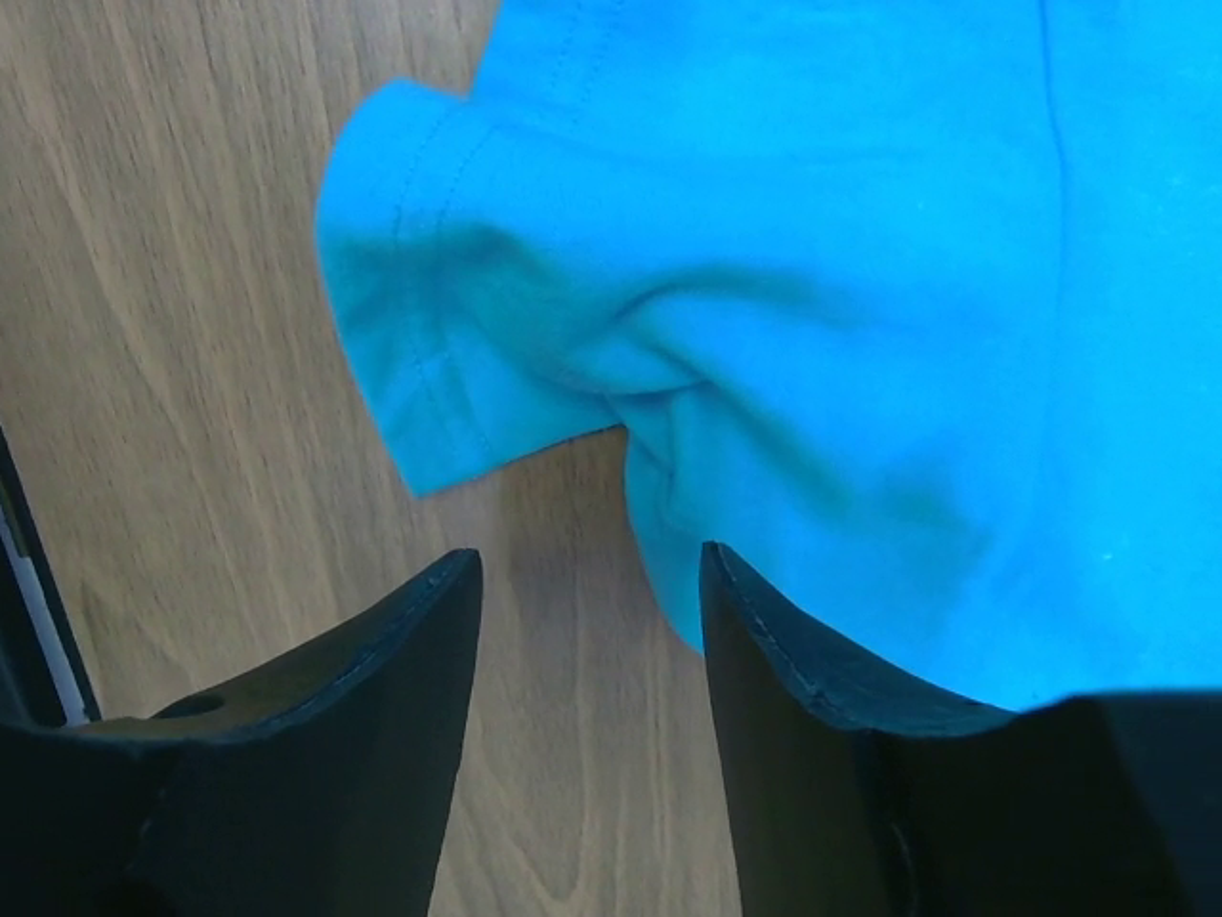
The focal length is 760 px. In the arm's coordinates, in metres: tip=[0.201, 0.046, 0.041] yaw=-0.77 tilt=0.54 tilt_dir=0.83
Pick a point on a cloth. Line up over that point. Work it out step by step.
Cloth: pixel (875, 258)
Going straight down, the gripper lands at: (593, 519)
Offset right in the image ≈ 0.053 m
Offset up in the image ≈ 0.057 m
Image right, in the arm's axes = (cos(yaw), sin(yaw)) = (cos(-0.77), sin(-0.77)) = (0.718, -0.696)
Image up, in the arm's axes = (-sin(yaw), cos(yaw)) = (0.696, 0.718)
Move = offset right × image right + offset up × image up = 0.053 × (0.718, -0.696) + 0.057 × (0.696, 0.718) = (0.078, 0.004) m
Goal = tip + move = (0.201, 0.046) + (0.078, 0.004) = (0.279, 0.050) m
Distance to move = √(0.078² + 0.004²) = 0.078 m
Lined up to begin with (within 0.02 m)? 0.078 ≥ 0.02, so no
